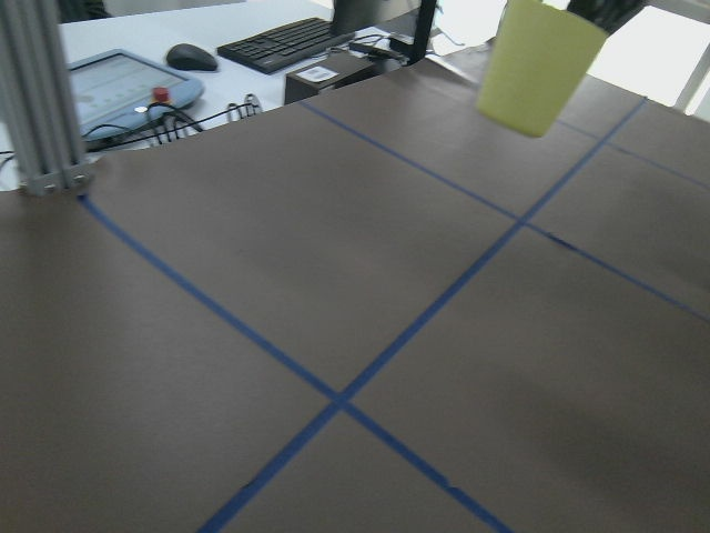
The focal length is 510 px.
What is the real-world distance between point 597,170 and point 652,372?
0.357 metres

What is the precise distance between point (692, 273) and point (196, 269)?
55.6cm

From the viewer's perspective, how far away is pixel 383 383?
432mm

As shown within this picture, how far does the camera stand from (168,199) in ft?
1.838

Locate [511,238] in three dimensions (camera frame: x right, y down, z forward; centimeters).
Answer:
(18.2, -3.6, 59.9)

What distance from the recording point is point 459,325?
1.611 ft

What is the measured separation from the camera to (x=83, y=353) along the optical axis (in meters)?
0.413

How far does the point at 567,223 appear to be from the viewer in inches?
24.99

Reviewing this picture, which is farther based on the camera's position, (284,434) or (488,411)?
(488,411)

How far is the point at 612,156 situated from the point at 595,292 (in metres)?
0.326

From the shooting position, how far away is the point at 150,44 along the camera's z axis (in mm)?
1001

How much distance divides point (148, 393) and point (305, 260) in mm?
198

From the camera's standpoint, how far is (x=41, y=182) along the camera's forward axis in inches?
20.71

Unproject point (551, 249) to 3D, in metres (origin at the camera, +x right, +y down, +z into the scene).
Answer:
(0.227, -0.022, 0.594)

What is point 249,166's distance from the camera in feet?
2.052

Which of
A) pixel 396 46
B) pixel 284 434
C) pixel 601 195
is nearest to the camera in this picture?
pixel 284 434

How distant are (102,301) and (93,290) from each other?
0.63 inches

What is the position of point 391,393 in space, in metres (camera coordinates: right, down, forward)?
(0.030, 0.103, 0.426)

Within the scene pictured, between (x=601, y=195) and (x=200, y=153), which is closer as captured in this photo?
(x=200, y=153)

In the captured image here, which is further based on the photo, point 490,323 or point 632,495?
point 490,323

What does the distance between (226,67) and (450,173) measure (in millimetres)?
550

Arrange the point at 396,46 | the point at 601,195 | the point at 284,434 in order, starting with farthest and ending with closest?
1. the point at 396,46
2. the point at 601,195
3. the point at 284,434

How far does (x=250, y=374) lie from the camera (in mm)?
420
